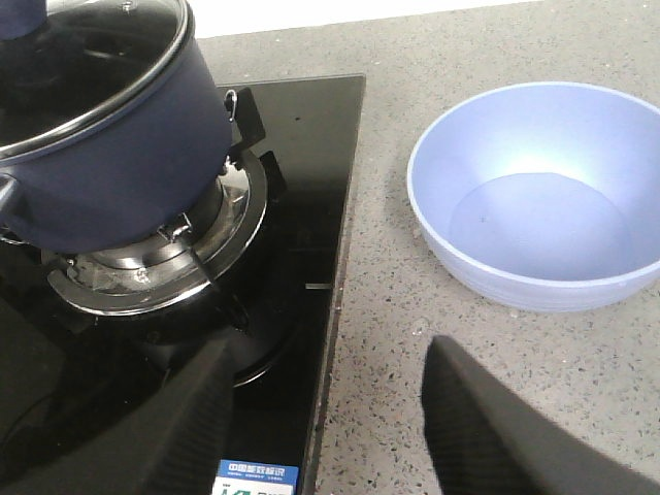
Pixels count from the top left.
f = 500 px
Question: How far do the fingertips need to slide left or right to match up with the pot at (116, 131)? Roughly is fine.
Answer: Centering the tool tip on the pot at (116, 131) calls for a sideways translation of 4 in left.

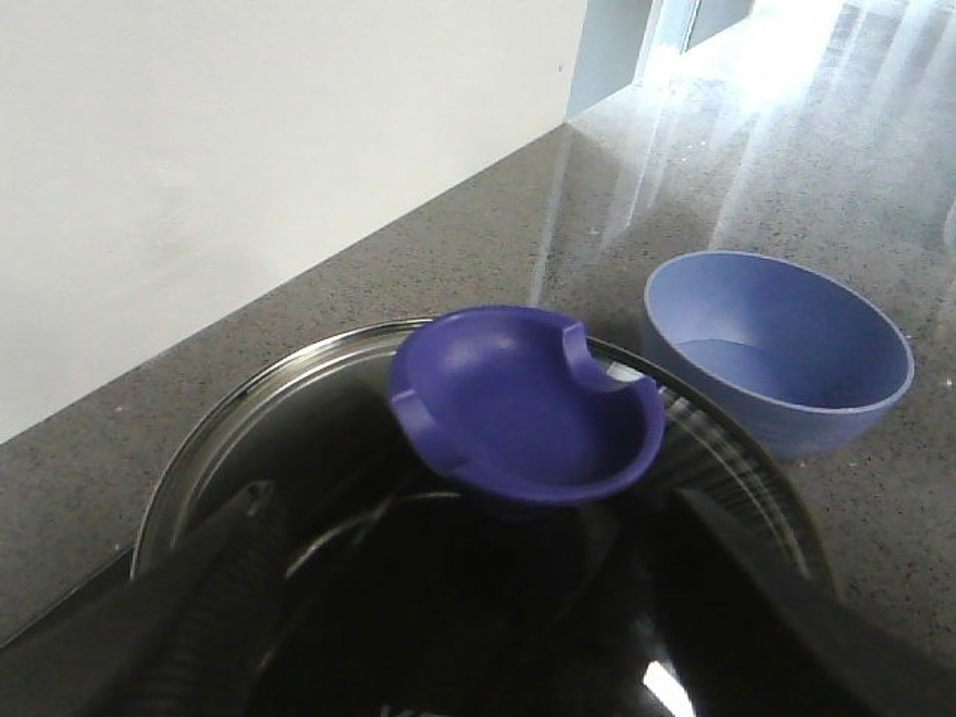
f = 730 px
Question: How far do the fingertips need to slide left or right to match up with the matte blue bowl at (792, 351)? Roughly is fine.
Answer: Centering the tool tip on the matte blue bowl at (792, 351) calls for a sideways translation of 8 in right.

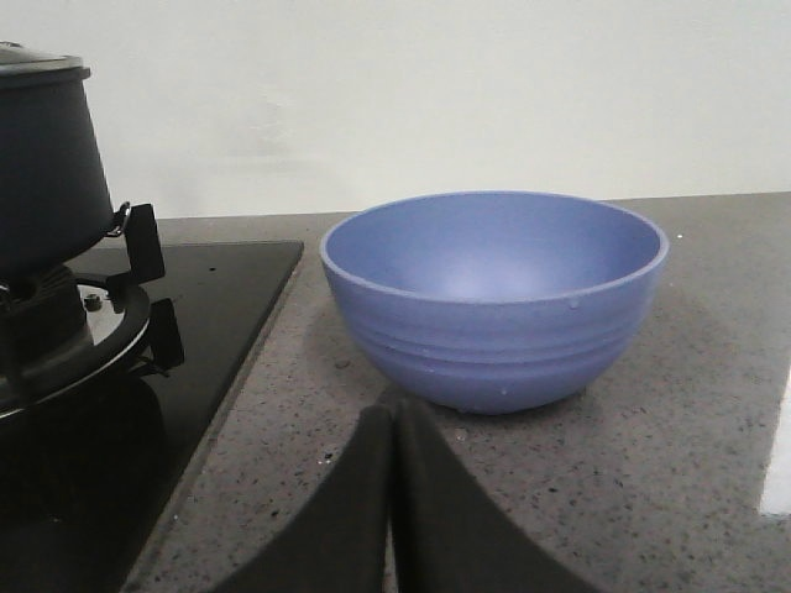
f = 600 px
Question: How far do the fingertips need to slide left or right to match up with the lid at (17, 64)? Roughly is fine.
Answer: Centering the tool tip on the lid at (17, 64) calls for a sideways translation of 6 in left.

